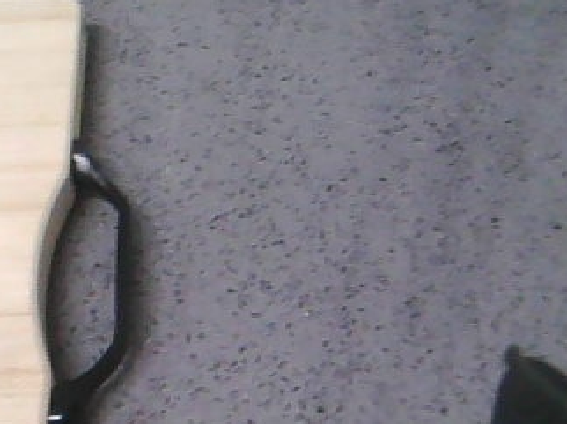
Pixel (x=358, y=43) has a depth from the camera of 361 mm.
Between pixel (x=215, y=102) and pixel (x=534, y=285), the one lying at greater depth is pixel (x=215, y=102).
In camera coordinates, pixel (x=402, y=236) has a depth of 295 mm.
